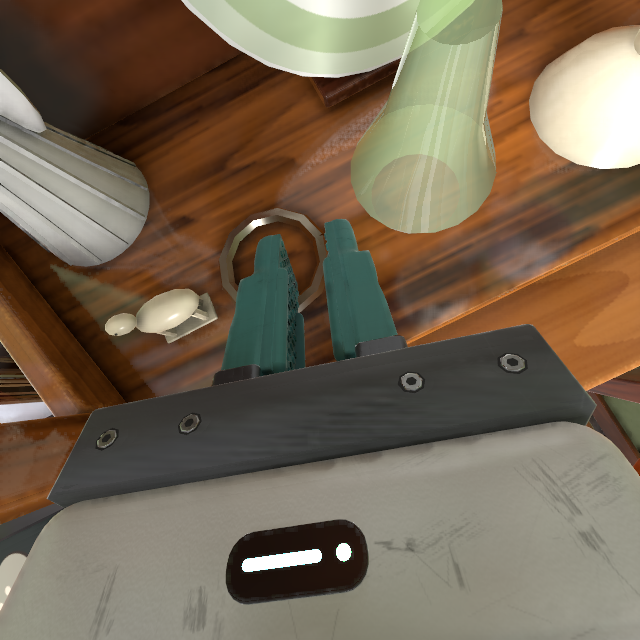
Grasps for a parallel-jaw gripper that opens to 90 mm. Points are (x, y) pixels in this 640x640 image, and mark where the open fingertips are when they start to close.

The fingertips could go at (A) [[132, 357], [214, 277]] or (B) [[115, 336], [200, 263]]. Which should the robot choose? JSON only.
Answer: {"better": "A", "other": "slips"}

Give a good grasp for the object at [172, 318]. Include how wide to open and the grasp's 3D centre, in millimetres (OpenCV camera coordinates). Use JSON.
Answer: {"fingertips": [[162, 290], [188, 350]], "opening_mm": 40, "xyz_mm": [-83, 0, 194]}

